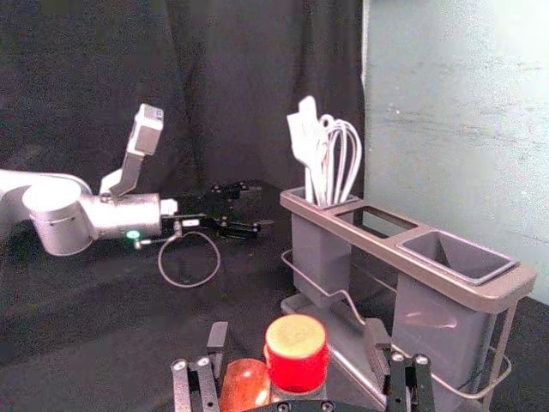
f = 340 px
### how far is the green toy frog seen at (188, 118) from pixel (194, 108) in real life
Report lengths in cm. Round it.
This image doesn't seem to have a green toy frog in it.

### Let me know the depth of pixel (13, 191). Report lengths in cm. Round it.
~41 cm.

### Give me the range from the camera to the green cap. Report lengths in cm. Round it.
This photo doesn't show any green cap.

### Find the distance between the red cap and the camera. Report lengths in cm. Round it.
~15 cm.

